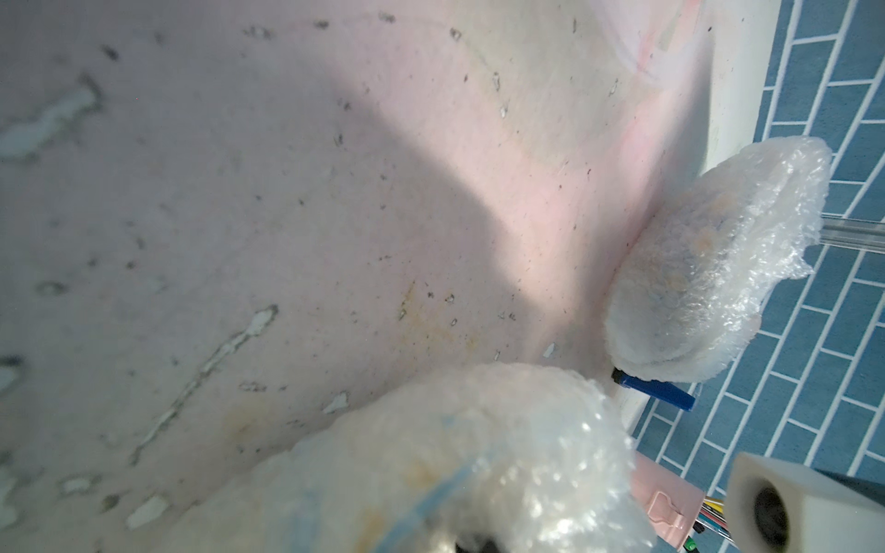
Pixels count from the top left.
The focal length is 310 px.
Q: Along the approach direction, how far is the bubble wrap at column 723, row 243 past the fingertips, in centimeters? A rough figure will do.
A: 12 centimeters ahead.
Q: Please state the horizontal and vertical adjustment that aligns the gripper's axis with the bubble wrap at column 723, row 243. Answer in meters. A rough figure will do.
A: You'd move 0.18 meters right and 0.03 meters up.
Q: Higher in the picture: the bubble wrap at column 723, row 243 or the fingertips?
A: In the picture, the bubble wrap at column 723, row 243 appears higher than the fingertips.
